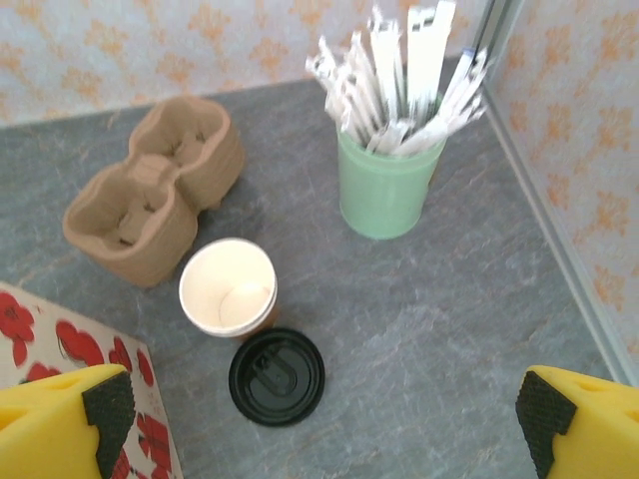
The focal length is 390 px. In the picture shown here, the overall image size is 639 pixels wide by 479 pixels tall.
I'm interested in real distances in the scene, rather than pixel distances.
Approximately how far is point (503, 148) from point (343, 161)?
0.276 meters

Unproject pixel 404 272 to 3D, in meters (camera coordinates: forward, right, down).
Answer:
(0.463, 0.096, 0.043)

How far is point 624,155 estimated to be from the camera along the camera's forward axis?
0.415 meters

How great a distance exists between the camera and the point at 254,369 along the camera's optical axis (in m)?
0.379

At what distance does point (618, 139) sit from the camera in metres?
0.419

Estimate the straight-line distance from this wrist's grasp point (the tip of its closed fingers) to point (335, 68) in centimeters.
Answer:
27.8

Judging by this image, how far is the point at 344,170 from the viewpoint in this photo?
1.336ft

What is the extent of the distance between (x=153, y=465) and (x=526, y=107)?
0.639 metres

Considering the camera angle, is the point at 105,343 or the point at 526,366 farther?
the point at 526,366

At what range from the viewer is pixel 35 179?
1.811 feet

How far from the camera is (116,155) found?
56.5 centimetres

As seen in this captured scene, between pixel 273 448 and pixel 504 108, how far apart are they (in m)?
0.595

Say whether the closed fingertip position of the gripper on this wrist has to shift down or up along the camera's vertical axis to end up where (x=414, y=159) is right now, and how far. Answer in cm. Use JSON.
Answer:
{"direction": "up", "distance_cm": 10.4}

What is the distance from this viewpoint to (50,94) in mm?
591

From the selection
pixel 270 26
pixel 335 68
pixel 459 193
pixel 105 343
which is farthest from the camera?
pixel 270 26

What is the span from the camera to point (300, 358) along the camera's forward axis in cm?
38.4

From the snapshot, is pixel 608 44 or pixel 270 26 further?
pixel 270 26

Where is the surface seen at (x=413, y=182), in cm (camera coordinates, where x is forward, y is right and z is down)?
(38.3, 8.9, -5.3)

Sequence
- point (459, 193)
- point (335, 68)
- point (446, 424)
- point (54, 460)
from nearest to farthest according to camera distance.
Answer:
point (54, 460), point (335, 68), point (446, 424), point (459, 193)

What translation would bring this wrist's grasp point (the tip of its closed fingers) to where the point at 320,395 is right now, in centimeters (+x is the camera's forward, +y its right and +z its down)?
(27.7, -0.3, 11.7)

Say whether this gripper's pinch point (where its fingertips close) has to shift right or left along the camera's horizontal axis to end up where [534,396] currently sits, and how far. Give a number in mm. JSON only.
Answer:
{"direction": "right", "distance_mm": 47}

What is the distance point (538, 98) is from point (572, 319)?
1.009ft

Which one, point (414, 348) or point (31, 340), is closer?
point (31, 340)

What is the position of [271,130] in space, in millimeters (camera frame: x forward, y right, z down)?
(574, -77, -156)

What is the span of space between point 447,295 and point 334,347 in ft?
0.467

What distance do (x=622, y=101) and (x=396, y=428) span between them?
1.351 feet

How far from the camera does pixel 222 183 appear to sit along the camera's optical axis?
17.87 inches
